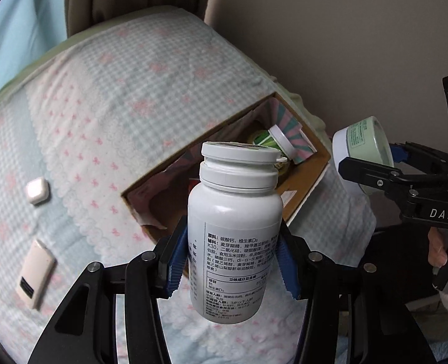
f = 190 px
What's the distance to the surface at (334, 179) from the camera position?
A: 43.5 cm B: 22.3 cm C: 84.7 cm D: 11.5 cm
A
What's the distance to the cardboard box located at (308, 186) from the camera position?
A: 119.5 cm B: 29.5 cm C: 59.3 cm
B
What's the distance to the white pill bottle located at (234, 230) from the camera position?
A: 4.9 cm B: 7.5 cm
B
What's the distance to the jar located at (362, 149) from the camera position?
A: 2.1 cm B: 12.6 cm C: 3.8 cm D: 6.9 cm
B
